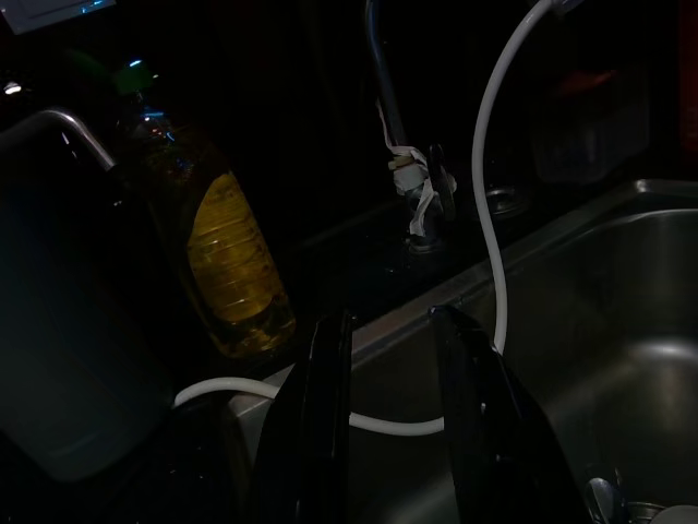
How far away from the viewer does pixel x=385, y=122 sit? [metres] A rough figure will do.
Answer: roughly 0.45 metres
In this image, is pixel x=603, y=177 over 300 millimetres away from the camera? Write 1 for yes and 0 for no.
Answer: 1
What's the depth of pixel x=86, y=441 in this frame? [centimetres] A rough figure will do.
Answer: roughly 32 centimetres
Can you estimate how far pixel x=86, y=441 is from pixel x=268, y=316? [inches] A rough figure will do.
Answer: roughly 7 inches
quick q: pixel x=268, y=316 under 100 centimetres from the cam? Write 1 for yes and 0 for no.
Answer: 1
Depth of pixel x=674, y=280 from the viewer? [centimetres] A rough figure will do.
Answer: roughly 49 centimetres
